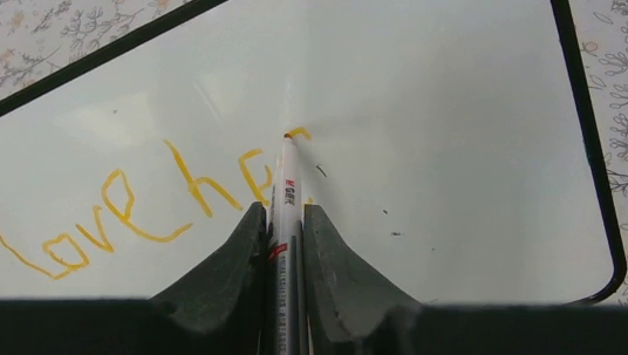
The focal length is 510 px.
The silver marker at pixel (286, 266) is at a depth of 116 millimeters.
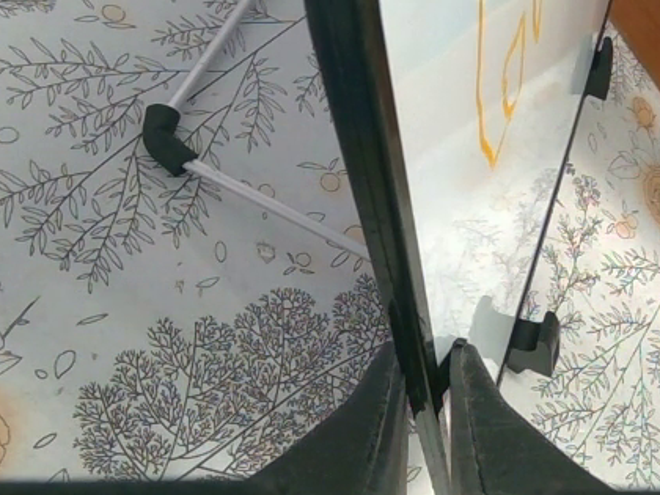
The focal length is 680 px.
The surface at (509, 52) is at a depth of 130 millimeters.
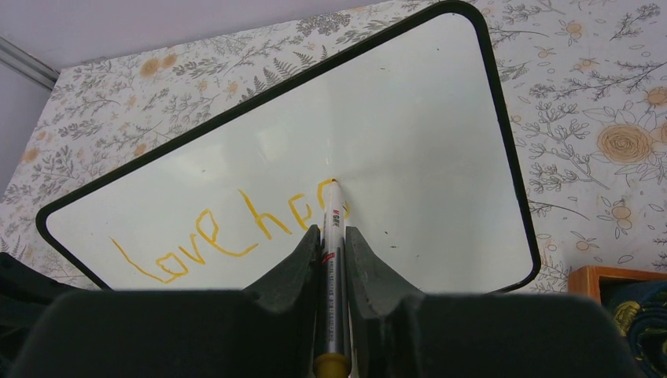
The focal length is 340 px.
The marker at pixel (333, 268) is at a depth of 117 millimeters.
